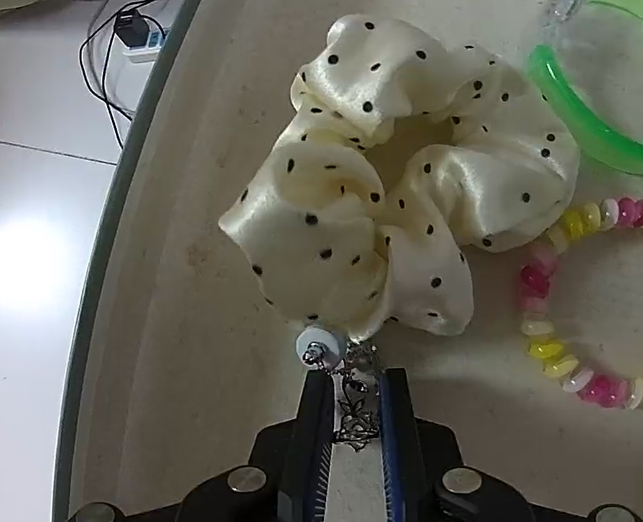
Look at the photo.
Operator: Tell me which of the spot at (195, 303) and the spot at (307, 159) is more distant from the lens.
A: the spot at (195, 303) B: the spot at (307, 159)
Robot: A
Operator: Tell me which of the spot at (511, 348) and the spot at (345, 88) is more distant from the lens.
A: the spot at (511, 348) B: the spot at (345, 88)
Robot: A
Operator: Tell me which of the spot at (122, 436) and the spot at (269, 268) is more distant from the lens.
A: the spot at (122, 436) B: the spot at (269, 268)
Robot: A
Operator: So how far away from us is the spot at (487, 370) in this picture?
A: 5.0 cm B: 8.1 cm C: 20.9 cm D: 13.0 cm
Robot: D
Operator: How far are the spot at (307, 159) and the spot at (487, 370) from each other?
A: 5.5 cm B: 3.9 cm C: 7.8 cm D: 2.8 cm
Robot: C
